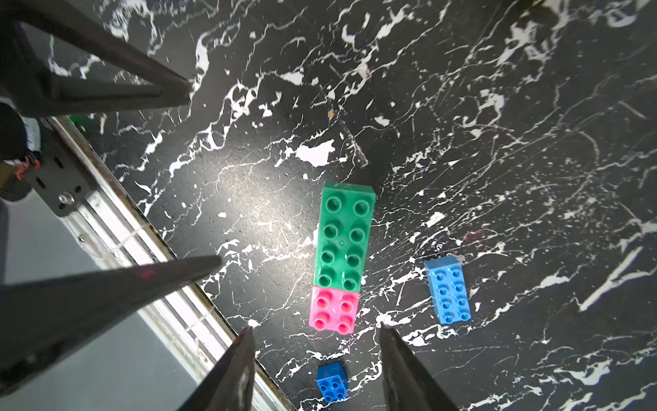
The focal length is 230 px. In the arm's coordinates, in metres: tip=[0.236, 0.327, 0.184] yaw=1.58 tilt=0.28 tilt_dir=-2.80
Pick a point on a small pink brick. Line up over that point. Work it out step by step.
Small pink brick: pixel (334, 304)
Spot straight below the gripper: (328, 275)
Offset right in the picture ≈ 0.004 m
Offset up in the picture ≈ -0.022 m
Picture right, in the arm's axes = (cos(yaw), sin(yaw)) = (cos(1.58), sin(1.58)) = (-0.009, 1.000)
Picture up, in the arm's axes = (-sin(yaw), cos(yaw)) = (-1.000, -0.009)
Move = offset right × picture right + offset up × picture up = 0.004 × (-0.009, 1.000) + (-0.022) × (-1.000, -0.009) = (0.022, 0.004) m
Target = tip + move = (0.236, 0.327) + (0.022, 0.004) = (0.258, 0.331) m
Distance to move = √(0.022² + 0.004²) = 0.022 m
Lined up before the move (within 0.02 m)? 0.022 ≥ 0.02, so no
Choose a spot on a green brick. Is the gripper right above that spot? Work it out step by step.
Green brick: pixel (347, 200)
Spot straight below the gripper: (328, 275)
Offset right in the picture ≈ 0.010 m
Offset up in the picture ≈ 0.046 m
Picture right, in the arm's axes = (cos(yaw), sin(yaw)) = (cos(1.58), sin(1.58)) = (-0.009, 1.000)
Picture up, in the arm's axes = (-sin(yaw), cos(yaw)) = (-1.000, -0.009)
Move = offset right × picture right + offset up × picture up = 0.010 × (-0.009, 1.000) + 0.046 × (-1.000, -0.009) = (-0.046, 0.010) m
Target = tip + move = (0.236, 0.327) + (-0.046, 0.010) = (0.190, 0.337) m
Distance to move = √((-0.046)² + 0.010²) = 0.047 m
Lined up (within 0.02 m)? 0.047 ≥ 0.02, so no
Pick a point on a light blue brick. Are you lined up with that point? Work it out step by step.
Light blue brick: pixel (443, 269)
Spot straight below the gripper: (328, 275)
Offset right in the picture ≈ 0.117 m
Offset up in the picture ≈ -0.037 m (measured parallel to the ground, though from here the point appears above the landing spot)
Picture right, in the arm's axes = (cos(yaw), sin(yaw)) = (cos(1.58), sin(1.58)) = (-0.009, 1.000)
Picture up, in the arm's axes = (-sin(yaw), cos(yaw)) = (-1.000, -0.009)
Move = offset right × picture right + offset up × picture up = 0.117 × (-0.009, 1.000) + (-0.037) × (-1.000, -0.009) = (0.036, 0.117) m
Target = tip + move = (0.236, 0.327) + (0.036, 0.117) = (0.272, 0.444) m
Distance to move = √(0.036² + 0.117²) = 0.122 m
Lined up (within 0.02 m)? 0.122 ≥ 0.02, so no
